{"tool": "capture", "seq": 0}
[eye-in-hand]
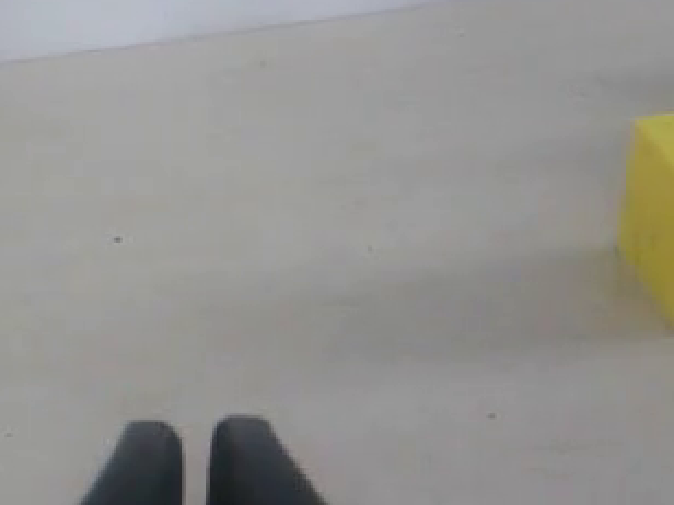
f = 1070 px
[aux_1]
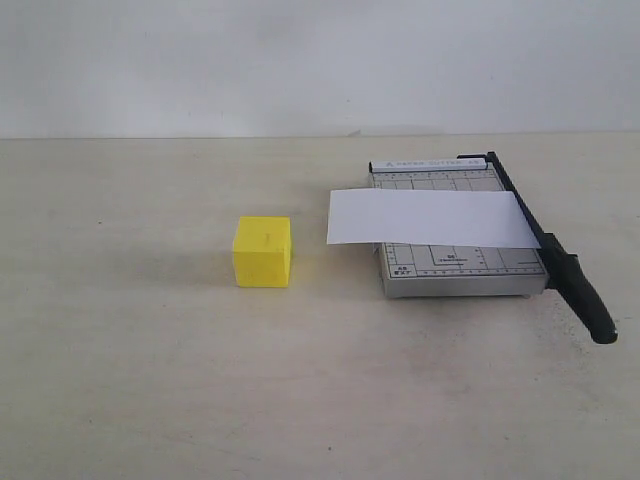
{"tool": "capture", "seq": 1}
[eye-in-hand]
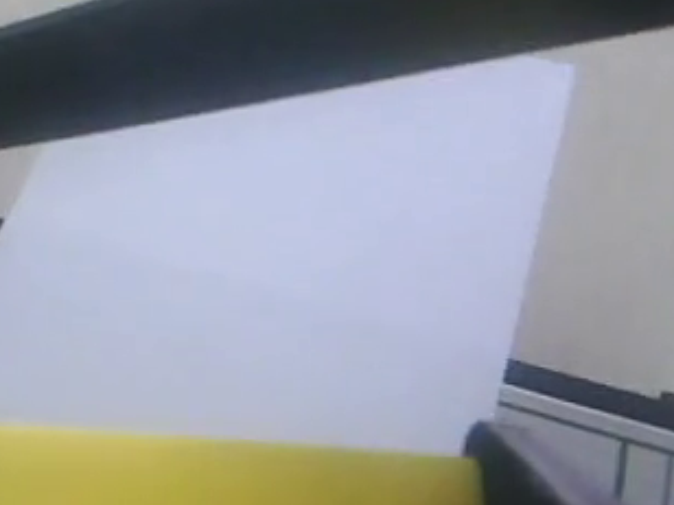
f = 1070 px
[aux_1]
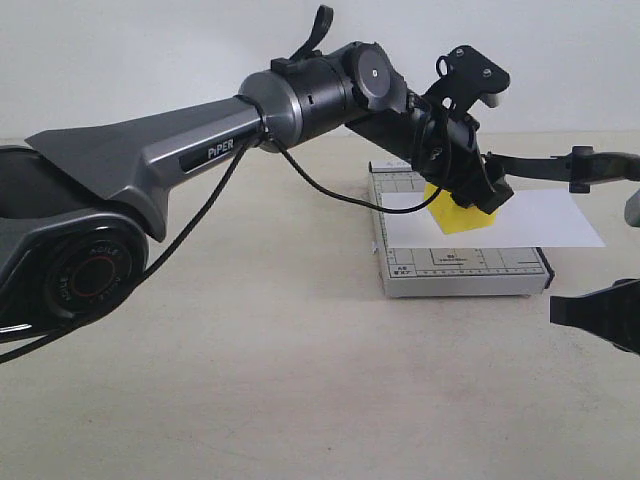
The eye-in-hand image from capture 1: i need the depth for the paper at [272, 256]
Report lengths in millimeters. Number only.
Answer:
234
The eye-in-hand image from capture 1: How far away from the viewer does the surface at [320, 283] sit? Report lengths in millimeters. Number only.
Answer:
231
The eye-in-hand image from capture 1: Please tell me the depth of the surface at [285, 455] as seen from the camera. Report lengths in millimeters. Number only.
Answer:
108
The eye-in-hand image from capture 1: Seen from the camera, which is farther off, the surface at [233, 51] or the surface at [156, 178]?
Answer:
surface at [156, 178]
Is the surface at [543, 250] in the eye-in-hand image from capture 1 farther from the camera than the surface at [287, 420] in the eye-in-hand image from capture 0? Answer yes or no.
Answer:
no
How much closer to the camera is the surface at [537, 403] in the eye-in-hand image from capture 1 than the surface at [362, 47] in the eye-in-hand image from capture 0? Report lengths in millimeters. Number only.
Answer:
436
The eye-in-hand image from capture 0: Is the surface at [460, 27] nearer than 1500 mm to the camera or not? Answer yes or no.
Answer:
yes
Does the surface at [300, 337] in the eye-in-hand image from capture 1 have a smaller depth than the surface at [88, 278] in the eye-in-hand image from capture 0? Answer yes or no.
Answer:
yes
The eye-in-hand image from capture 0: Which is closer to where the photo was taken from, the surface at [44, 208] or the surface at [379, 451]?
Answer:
surface at [379, 451]
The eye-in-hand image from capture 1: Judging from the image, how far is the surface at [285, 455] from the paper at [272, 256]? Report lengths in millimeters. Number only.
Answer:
127
